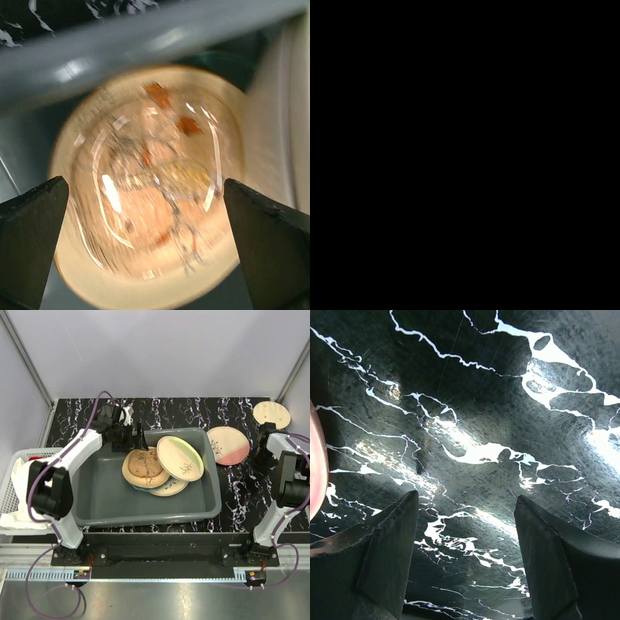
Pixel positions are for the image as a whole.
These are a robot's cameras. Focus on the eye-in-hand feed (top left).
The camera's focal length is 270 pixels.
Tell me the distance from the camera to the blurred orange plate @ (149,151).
roughly 21.1 centimetres
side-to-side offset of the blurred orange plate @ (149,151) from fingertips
right: 0.1 centimetres
